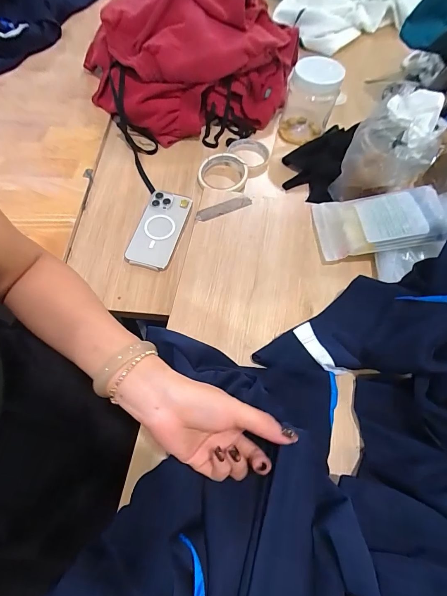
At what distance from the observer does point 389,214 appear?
0.508 m

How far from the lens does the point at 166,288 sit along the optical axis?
50.3 cm

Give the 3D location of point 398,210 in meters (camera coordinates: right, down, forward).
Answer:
(0.255, -0.127, 0.509)

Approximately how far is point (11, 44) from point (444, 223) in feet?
3.255

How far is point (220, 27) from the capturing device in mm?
608

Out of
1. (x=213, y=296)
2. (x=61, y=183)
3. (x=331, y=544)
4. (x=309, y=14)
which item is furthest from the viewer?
(x=309, y=14)

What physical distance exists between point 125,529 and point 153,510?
1.17 inches

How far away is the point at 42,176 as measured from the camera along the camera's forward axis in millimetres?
591

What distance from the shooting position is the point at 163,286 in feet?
1.654

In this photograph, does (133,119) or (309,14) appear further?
(309,14)

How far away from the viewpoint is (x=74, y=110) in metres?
0.664

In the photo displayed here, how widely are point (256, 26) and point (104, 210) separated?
48.8cm

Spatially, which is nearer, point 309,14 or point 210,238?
point 210,238

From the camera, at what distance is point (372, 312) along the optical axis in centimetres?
41.7

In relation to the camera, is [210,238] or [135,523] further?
[210,238]

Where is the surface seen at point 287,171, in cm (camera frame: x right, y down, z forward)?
(12.2, -25.0, 66.1)

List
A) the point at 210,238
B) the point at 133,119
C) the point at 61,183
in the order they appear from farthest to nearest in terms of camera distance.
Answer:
the point at 133,119 > the point at 61,183 > the point at 210,238

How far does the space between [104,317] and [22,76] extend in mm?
794

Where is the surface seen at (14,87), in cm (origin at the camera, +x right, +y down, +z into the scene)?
(-50.8, -50.3, 73.5)

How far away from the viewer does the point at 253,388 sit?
35.9cm

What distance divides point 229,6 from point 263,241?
490 mm

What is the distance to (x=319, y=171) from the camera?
2.067 feet

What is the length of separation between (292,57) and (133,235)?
53.7 cm
